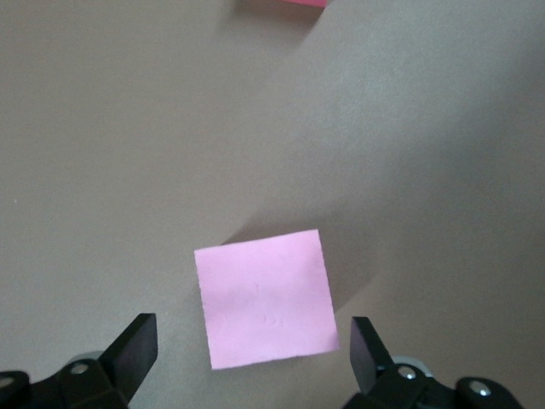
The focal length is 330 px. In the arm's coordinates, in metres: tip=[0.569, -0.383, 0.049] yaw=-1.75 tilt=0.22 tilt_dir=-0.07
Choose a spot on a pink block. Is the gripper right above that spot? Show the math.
Pink block: pixel (265, 297)
Spot straight below the gripper: (254, 332)
Error right in the picture ≈ 0.006 m
Error up in the picture ≈ 0.018 m
Picture right, in the arm's axes = (cos(yaw), sin(yaw)) = (cos(-1.75), sin(-1.75)) = (-0.178, -0.984)
Picture up, in the arm's axes = (-sin(yaw), cos(yaw)) = (0.984, -0.178)
Move = error right × picture right + error up × picture up = 0.006 × (-0.178, -0.984) + 0.018 × (0.984, -0.178) = (0.017, -0.009) m
Goal = tip + move = (0.569, -0.383) + (0.017, -0.009) = (0.586, -0.392) m
Distance to move = √(0.017² + (-0.009)²) = 0.019 m
Lined up (within 0.02 m)? 0.019 < 0.02, so yes
